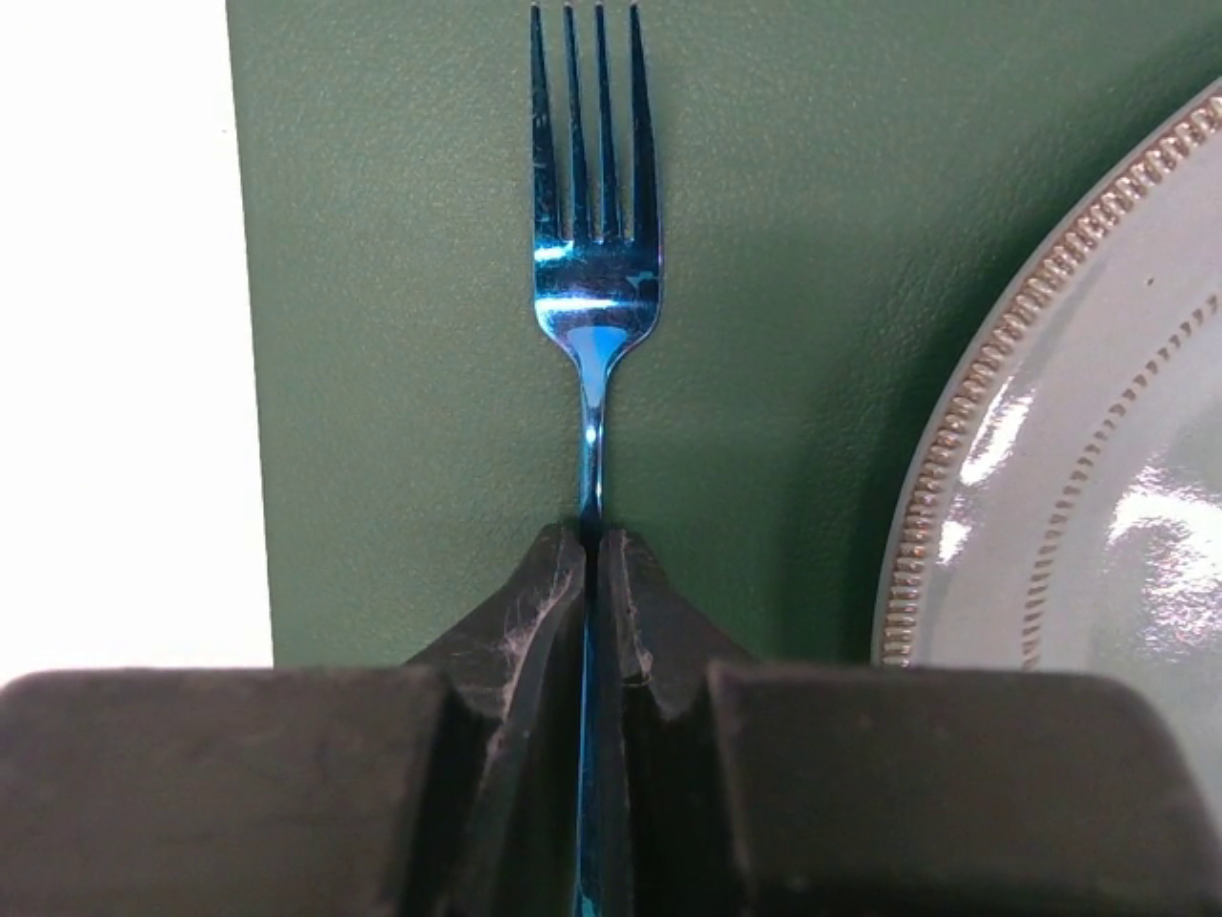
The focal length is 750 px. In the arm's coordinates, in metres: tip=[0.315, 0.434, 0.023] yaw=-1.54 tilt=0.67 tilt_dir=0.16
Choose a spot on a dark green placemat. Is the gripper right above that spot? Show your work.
Dark green placemat: at (382, 383)
Spot straight below the gripper: (595, 541)
Gap right in the image ≈ -0.043 m
Gap up in the image ≈ 0.031 m
Image right, in the arm's axes = (cos(yaw), sin(yaw)) = (cos(-1.54), sin(-1.54)) = (0.031, -1.000)
Image up, in the arm's axes = (-sin(yaw), cos(yaw)) = (1.000, 0.031)
Move = gap right · image right + gap up · image up = -0.043 · (0.031, -1.000) + 0.031 · (1.000, 0.031) = (0.030, 0.044) m
Goal = tip + move = (0.315, 0.434) + (0.030, 0.044) = (0.345, 0.478) m
Length of the move = √(0.030² + 0.044²) = 0.053 m
Lined up (within 0.02 m)? 0.053 ≥ 0.02, so no
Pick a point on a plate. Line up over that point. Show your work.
Plate: at (1089, 497)
Spot straight below the gripper: (595, 541)
Gap right in the image ≈ 0.089 m
Gap up in the image ≈ 0.014 m
Image right, in the arm's axes = (cos(yaw), sin(yaw)) = (cos(-1.54), sin(-1.54)) = (0.031, -1.000)
Image up, in the arm's axes = (-sin(yaw), cos(yaw)) = (1.000, 0.031)
Move = gap right · image right + gap up · image up = 0.089 · (0.031, -1.000) + 0.014 · (1.000, 0.031) = (0.017, -0.089) m
Goal = tip + move = (0.315, 0.434) + (0.017, -0.089) = (0.332, 0.345) m
Length of the move = √(0.017² + (-0.089)²) = 0.091 m
Lined up before moving (within 0.02 m)? 0.091 ≥ 0.02, so no
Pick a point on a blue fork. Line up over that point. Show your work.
Blue fork: at (594, 249)
Spot straight below the gripper: (595, 541)
Gap right in the image ≈ 0.000 m
Gap up in the image ≈ 0.057 m
Image right, in the arm's axes = (cos(yaw), sin(yaw)) = (cos(-1.54), sin(-1.54)) = (0.031, -1.000)
Image up, in the arm's axes = (-sin(yaw), cos(yaw)) = (1.000, 0.031)
Move = gap right · image right + gap up · image up = 0.000 · (0.031, -1.000) + 0.057 · (1.000, 0.031) = (0.057, 0.002) m
Goal = tip + move = (0.315, 0.434) + (0.057, 0.002) = (0.372, 0.436) m
Length of the move = √(0.057² + 0.002²) = 0.057 m
Lined up before moving (within 0.02 m)? 0.057 ≥ 0.02, so no
